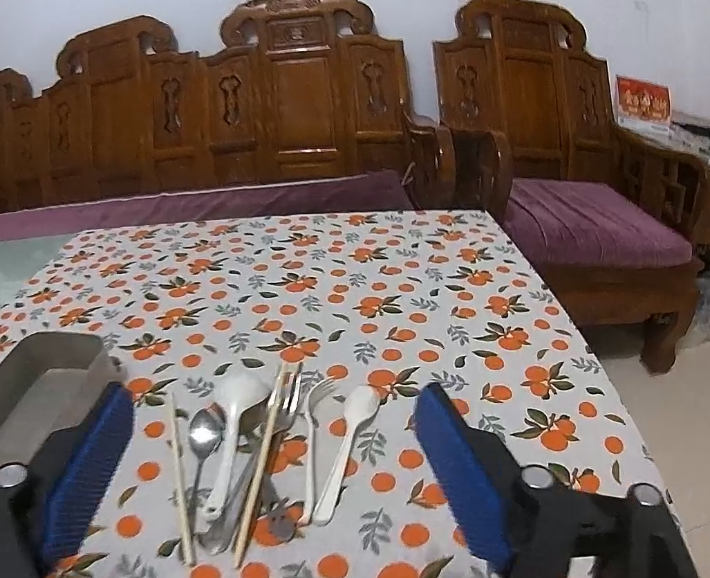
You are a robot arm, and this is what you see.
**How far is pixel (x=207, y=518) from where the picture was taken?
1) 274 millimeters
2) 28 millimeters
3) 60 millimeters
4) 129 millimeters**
1

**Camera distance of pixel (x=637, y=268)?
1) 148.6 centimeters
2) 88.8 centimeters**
2

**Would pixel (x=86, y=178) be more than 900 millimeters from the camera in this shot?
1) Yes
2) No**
1

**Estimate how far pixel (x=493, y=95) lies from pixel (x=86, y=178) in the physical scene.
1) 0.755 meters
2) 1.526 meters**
2

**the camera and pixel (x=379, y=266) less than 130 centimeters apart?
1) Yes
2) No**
1

